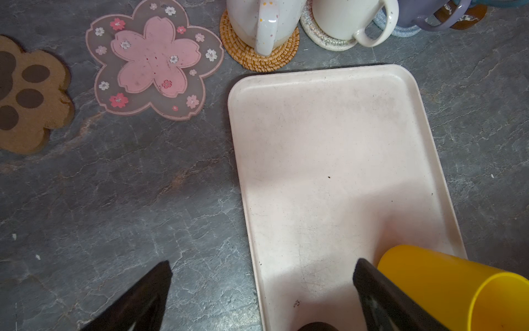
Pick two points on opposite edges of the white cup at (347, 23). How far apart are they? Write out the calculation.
Real size ≈ 9.3 cm
Edges: (317, 23), (396, 23)
Size in the image = 396 − 317 = 79 px
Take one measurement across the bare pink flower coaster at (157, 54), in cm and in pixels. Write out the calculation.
Real size ≈ 14.2 cm
Edges: (97, 60), (222, 60)
Size in the image = 222 − 97 = 125 px
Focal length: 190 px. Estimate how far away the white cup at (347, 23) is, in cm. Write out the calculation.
Distance = focal length × real size ÷ size in the image = 190 × 9.3 ÷ 79 = 22.4 cm
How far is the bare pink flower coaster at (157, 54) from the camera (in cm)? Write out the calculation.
Distance = focal length × real size ÷ size in the image = 190 × 14.2 ÷ 125 = 21.6 cm
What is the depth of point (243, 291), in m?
0.205
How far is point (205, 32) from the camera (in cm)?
23.8
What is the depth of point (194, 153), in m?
0.218
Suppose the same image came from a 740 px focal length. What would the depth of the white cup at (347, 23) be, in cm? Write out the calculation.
Distance = focal length × real size ÷ size in the image = 740 × 9.3 ÷ 79 = 87.1 cm
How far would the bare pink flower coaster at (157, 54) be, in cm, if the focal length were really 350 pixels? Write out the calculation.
Distance = focal length × real size ÷ size in the image = 350 × 14.2 ÷ 125 = 39.8 cm
